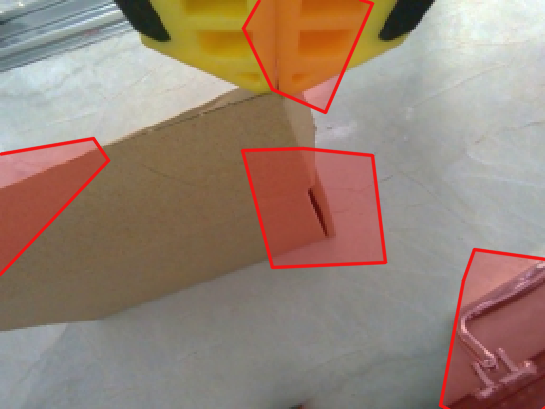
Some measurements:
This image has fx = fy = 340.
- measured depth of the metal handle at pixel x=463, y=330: 8 in
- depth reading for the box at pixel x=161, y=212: 5 in
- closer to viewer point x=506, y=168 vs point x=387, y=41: point x=387, y=41
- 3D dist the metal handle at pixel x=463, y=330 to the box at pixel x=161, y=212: 7 in
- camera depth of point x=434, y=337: 8 in
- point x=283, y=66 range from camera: 3 in
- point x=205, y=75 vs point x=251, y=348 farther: point x=205, y=75
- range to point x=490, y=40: 10 in
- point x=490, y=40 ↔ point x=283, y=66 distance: 11 in
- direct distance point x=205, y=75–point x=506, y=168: 10 in
